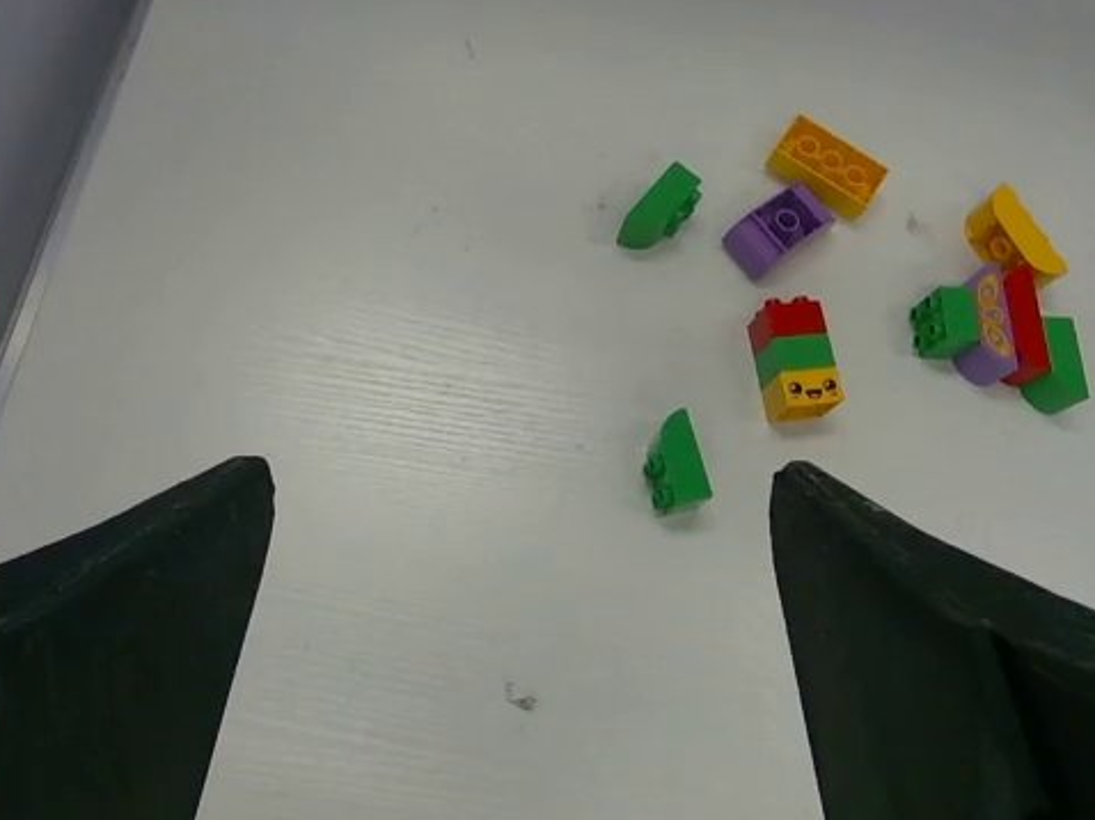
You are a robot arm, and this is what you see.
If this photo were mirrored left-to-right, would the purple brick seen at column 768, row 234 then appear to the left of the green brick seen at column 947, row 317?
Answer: no
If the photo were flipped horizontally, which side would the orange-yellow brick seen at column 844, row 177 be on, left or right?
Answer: left
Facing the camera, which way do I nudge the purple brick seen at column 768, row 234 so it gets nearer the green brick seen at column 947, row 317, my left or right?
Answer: left
